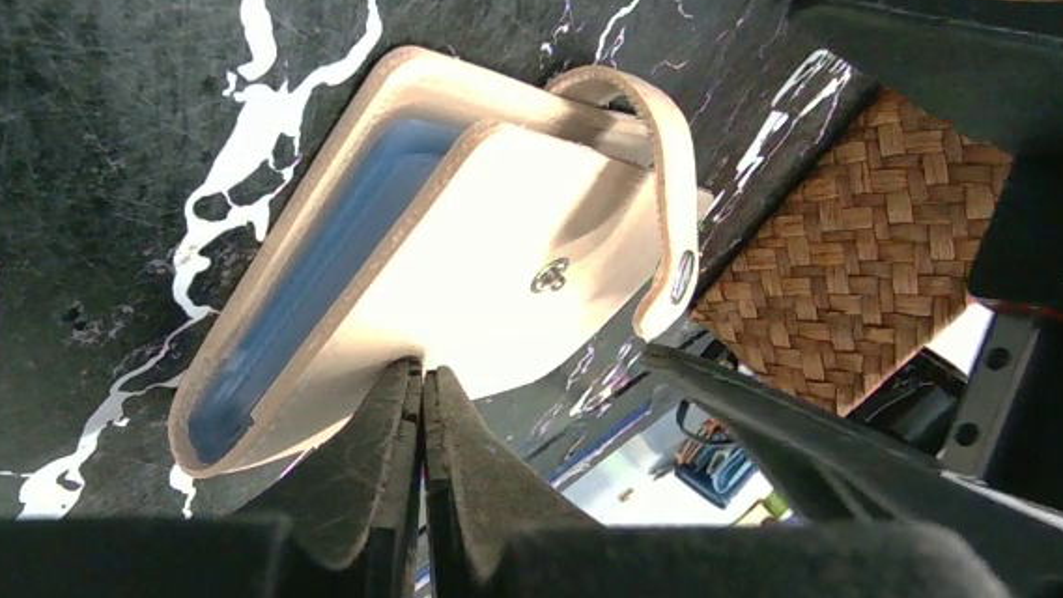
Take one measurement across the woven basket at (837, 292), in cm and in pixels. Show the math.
Real span ≈ 7.5 cm
Opposite edges: (796, 189), (948, 322)
Span in the image = √((948 − 796)² + (322 − 189)²) = 202 px
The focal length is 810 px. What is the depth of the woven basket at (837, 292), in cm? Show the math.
Distance from the camera = focal length × real span ÷ span in the image = 810 × 7.5 ÷ 202 = 30.1 cm
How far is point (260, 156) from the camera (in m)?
0.104
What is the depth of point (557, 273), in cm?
15.4
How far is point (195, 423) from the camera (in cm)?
12.8
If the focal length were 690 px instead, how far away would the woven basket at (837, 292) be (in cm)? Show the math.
Distance from the camera = focal length × real span ÷ span in the image = 690 × 7.5 ÷ 202 = 25.6 cm
